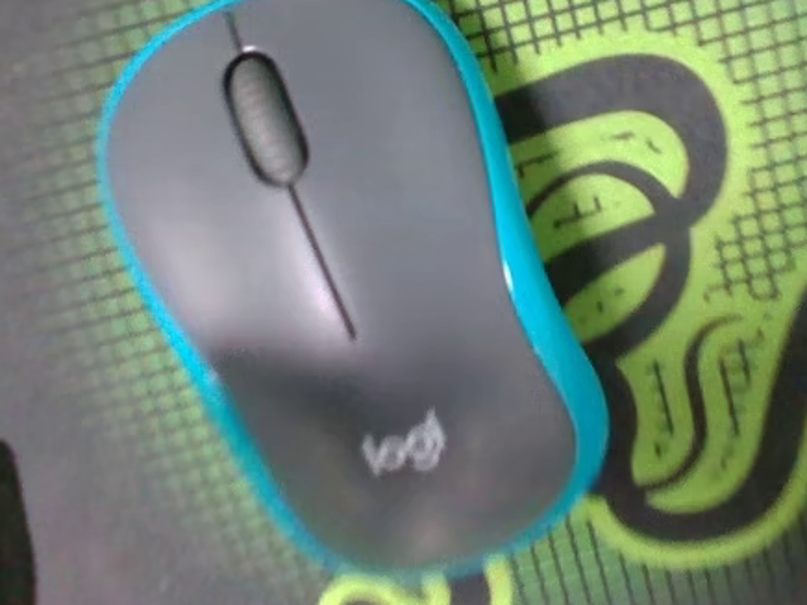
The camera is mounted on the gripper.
The mouse is located 0.033 meters from the end effector's fingertips.
